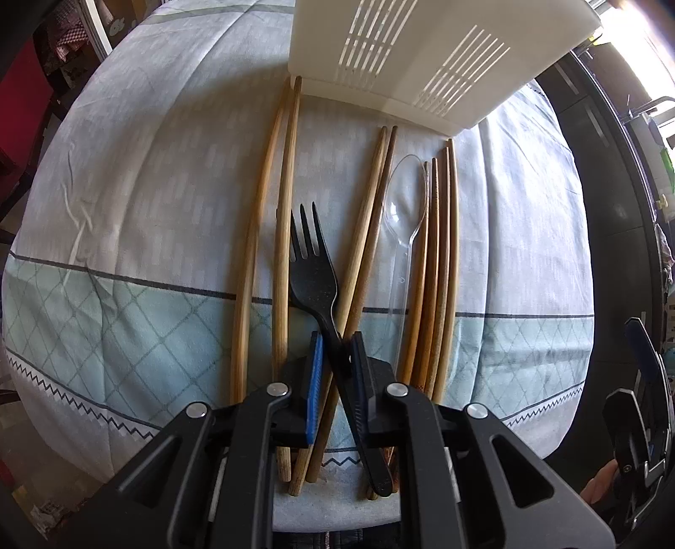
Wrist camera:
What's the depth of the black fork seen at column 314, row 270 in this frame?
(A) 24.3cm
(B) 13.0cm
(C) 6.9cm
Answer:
B
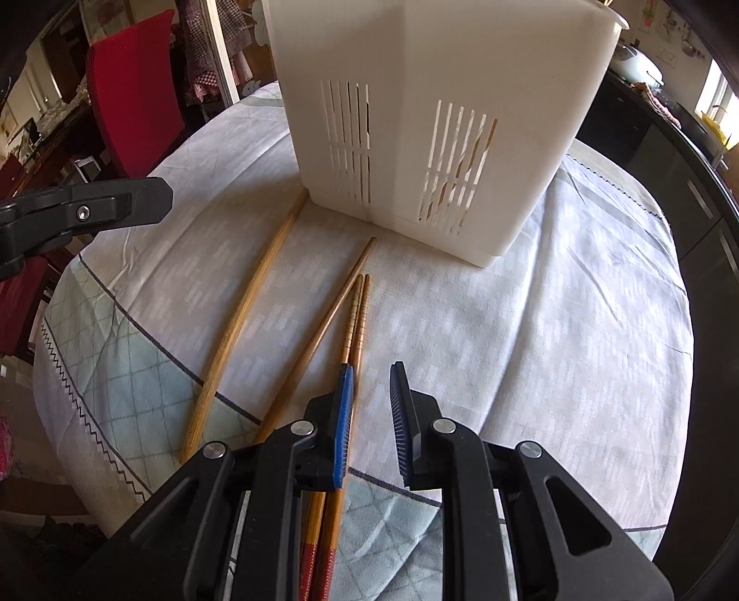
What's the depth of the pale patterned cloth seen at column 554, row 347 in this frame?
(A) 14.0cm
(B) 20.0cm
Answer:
A
